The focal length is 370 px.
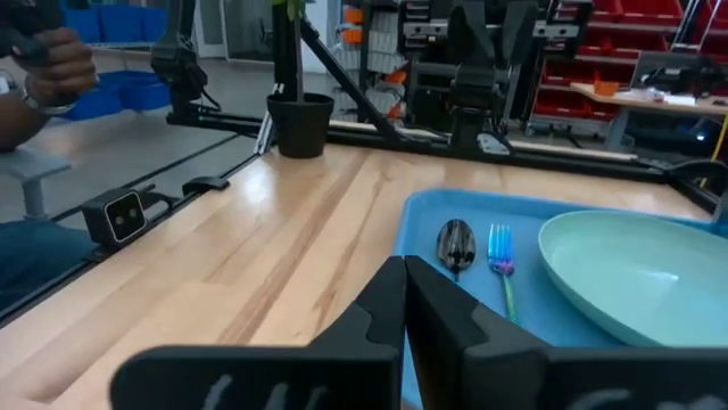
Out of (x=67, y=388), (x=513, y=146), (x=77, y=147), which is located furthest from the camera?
(x=77, y=147)

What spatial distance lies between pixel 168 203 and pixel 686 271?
60.0cm

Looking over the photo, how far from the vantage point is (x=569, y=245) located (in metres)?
0.40

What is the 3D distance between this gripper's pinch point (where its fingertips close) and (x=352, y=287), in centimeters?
24.2

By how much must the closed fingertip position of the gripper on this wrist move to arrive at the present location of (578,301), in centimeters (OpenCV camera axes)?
(16.7, 6.0, 19.5)

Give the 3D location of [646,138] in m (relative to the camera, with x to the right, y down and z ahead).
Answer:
(2.118, -0.515, 2.745)

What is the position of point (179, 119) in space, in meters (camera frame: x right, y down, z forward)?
(-0.399, -0.188, 0.784)

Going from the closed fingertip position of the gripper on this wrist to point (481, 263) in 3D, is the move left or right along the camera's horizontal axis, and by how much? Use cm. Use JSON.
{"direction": "right", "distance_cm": 11.2}

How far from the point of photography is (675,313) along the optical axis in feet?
1.08

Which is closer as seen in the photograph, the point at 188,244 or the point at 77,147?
the point at 188,244

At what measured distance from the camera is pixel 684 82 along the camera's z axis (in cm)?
231.8

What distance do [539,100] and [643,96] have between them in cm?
186.8

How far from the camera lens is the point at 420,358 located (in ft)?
0.27

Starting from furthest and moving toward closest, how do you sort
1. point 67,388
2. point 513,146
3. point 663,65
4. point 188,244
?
point 663,65 → point 513,146 → point 188,244 → point 67,388

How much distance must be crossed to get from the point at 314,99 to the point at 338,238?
1.186 feet

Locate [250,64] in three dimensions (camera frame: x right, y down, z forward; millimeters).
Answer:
(-1415, -1756, 4526)

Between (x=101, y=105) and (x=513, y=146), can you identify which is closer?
(x=513, y=146)

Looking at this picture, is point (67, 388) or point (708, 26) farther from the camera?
point (708, 26)

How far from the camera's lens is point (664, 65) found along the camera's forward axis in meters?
2.35

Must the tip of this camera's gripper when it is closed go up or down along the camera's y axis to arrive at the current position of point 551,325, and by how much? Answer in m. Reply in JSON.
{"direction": "down", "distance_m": 0.082}

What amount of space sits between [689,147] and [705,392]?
366.1 centimetres

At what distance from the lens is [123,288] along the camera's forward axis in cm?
32.3

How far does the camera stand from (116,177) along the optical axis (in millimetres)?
2547

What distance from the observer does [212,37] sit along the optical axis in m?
4.51

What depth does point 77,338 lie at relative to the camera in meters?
0.27

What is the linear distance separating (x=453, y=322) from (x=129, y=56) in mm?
4451

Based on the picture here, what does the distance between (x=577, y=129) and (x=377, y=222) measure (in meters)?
4.45
